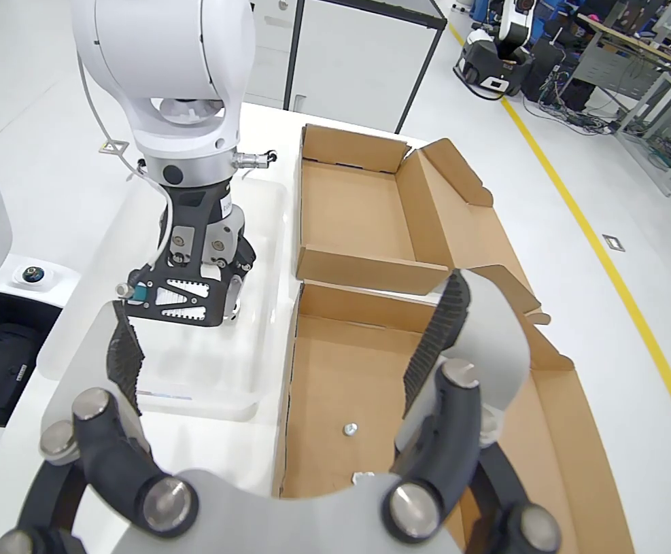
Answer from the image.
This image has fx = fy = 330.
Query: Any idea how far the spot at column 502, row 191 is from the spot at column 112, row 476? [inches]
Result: 98.5
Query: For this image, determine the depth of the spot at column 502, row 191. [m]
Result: 2.222
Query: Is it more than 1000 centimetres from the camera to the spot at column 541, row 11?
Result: Nope.
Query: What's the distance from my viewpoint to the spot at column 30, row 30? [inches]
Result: 83.4
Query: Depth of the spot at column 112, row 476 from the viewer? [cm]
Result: 5.8
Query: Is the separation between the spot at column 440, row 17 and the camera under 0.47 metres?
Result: Nope.
